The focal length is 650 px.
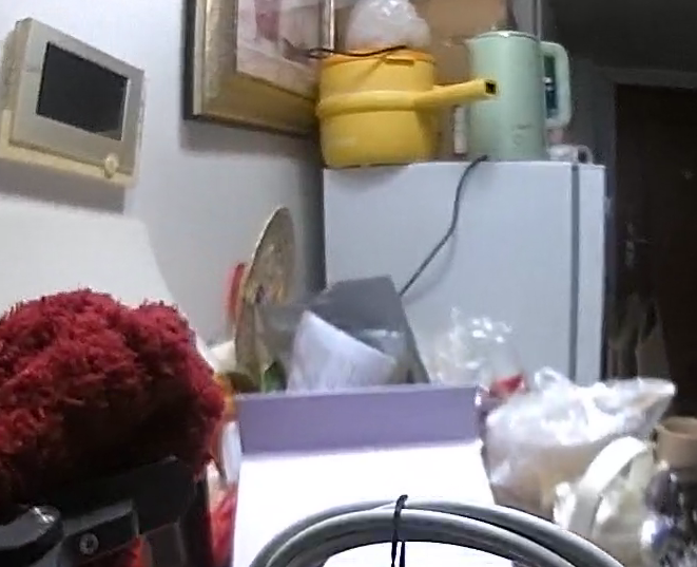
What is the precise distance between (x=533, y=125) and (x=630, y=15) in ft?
6.362

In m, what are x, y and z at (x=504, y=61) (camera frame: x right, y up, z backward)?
(0.264, 0.406, -1.100)

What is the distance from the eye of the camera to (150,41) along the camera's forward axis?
836mm

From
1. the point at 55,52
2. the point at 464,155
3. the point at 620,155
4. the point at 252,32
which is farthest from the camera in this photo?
the point at 620,155

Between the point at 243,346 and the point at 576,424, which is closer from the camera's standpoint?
the point at 576,424

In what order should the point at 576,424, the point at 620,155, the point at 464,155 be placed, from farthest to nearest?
the point at 620,155 → the point at 464,155 → the point at 576,424

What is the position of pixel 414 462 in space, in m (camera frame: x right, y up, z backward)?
(0.059, -0.161, -0.567)

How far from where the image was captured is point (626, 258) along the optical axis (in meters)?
3.600

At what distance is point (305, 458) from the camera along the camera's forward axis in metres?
0.577

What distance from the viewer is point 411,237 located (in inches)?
45.63

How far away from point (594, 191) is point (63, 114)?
0.828 metres

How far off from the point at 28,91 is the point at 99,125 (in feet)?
0.401

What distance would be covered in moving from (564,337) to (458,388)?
580 mm

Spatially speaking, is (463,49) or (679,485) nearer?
(679,485)

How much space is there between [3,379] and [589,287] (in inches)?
41.57

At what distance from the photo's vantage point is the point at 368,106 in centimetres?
111.6

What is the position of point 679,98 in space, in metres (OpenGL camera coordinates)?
(1.898, 1.181, -3.418)

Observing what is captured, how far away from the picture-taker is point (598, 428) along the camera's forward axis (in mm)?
531

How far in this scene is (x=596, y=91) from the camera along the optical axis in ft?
11.705

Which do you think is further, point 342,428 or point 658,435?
point 658,435

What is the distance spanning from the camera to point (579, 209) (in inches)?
41.85

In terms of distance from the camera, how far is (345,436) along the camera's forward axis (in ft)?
1.923

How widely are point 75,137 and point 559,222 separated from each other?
776mm
